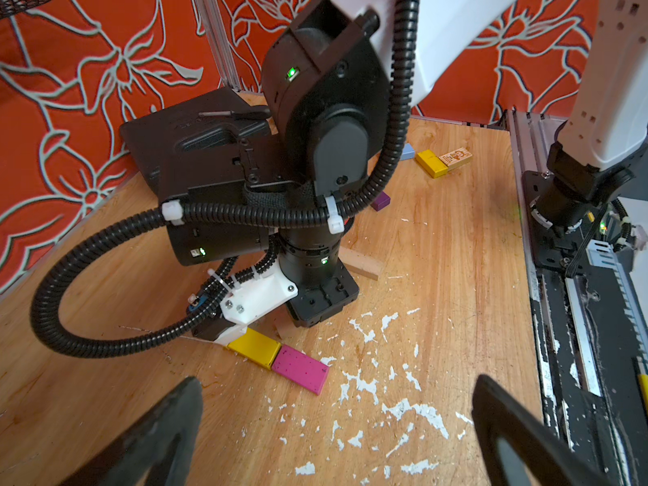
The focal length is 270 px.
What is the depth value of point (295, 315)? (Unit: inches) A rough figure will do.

It's about 11 in away.

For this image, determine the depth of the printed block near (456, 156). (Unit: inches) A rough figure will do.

Approximately 20 in.

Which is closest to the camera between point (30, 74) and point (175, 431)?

That's point (175, 431).

